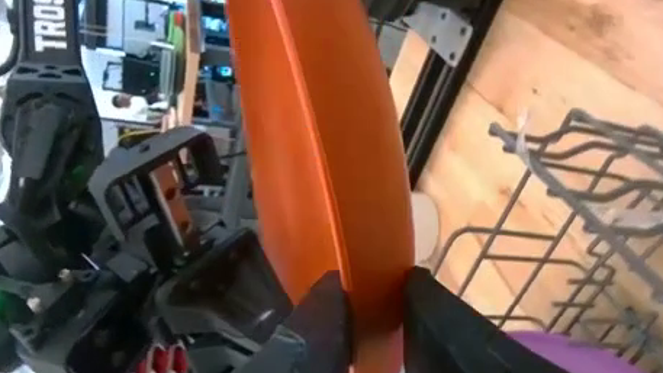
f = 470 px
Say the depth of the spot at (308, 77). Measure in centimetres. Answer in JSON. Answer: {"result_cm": 9}
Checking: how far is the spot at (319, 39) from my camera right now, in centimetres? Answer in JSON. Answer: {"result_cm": 9}
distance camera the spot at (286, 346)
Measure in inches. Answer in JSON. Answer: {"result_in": 3}
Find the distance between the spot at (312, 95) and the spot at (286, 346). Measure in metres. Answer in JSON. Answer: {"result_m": 0.04}
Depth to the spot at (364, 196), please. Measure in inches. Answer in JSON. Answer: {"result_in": 4}
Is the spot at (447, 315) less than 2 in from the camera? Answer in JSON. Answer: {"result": false}
